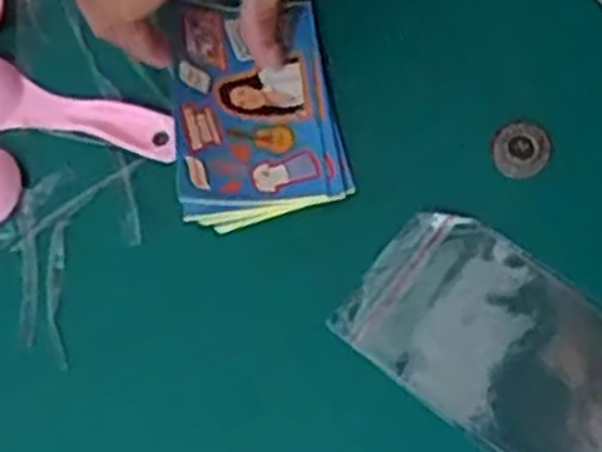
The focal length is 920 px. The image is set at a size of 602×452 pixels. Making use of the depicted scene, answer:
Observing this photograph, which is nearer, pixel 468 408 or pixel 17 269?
pixel 468 408

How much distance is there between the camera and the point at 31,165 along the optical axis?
1.363 feet

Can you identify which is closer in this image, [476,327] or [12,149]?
[476,327]

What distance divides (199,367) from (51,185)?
0.10 metres

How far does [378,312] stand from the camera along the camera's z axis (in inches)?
14.34

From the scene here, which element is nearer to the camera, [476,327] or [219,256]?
[476,327]

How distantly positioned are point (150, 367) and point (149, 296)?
31 mm

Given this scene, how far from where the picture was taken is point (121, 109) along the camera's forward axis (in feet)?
1.33

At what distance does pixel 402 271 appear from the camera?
1.196 feet

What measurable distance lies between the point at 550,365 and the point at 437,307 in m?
0.05

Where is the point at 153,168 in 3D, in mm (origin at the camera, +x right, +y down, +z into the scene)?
(-61, -23, 399)

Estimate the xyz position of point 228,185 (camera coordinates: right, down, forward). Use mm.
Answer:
(-28, -16, 374)

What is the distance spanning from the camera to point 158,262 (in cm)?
39.9

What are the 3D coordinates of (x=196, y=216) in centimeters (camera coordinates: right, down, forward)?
(-4.2, -0.3, 38.2)

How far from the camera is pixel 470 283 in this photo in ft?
1.18

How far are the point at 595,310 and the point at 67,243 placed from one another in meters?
0.22

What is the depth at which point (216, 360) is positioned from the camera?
0.39 m

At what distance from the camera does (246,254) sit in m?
0.40

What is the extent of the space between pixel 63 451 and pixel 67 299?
0.203ft

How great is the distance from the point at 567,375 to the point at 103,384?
0.19 metres

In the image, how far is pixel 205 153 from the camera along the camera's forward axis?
0.38 m
